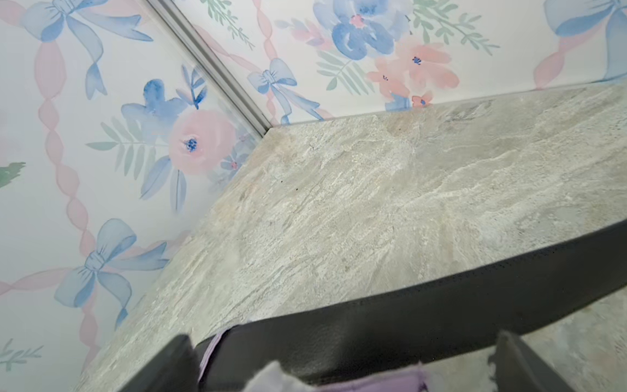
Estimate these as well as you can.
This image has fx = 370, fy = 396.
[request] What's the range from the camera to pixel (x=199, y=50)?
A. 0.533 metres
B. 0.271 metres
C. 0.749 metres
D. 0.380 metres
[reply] C. 0.749 metres
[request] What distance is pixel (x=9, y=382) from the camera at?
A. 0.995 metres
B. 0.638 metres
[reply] B. 0.638 metres
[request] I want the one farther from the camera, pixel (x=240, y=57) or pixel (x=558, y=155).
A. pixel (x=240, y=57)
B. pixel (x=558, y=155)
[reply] A. pixel (x=240, y=57)
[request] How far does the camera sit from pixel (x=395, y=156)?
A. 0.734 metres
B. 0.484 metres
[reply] B. 0.484 metres
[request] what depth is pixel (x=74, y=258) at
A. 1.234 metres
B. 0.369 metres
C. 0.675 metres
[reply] C. 0.675 metres
